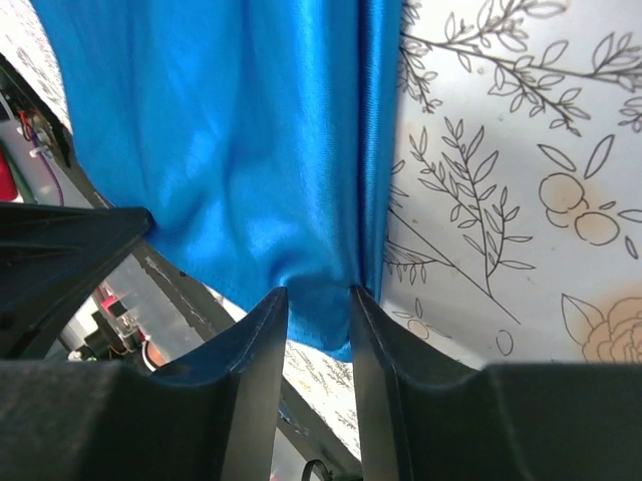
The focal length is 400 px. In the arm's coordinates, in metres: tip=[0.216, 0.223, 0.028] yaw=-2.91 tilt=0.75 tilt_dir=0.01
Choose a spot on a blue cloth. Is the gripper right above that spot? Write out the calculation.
Blue cloth: at (235, 117)
Where the gripper would land: (320, 293)
Offset right in the image: about -0.045 m
Offset up in the image: about 0.055 m
Image right, in the arm's axes = (cos(yaw), sin(yaw)) = (cos(-2.91), sin(-2.91)) = (-0.973, -0.230)
Image up, in the arm's axes = (-sin(yaw), cos(yaw)) = (0.230, -0.973)
Move = offset right * image right + offset up * image up = -0.045 * (-0.973, -0.230) + 0.055 * (0.230, -0.973) = (0.056, -0.043) m
Target = tip + move = (0.216, 0.223) + (0.056, -0.043) = (0.272, 0.180) m
Length of the move = sqrt(0.056^2 + (-0.043)^2) = 0.071 m
Lined up (within 0.02 m)? 0.071 >= 0.02, so no
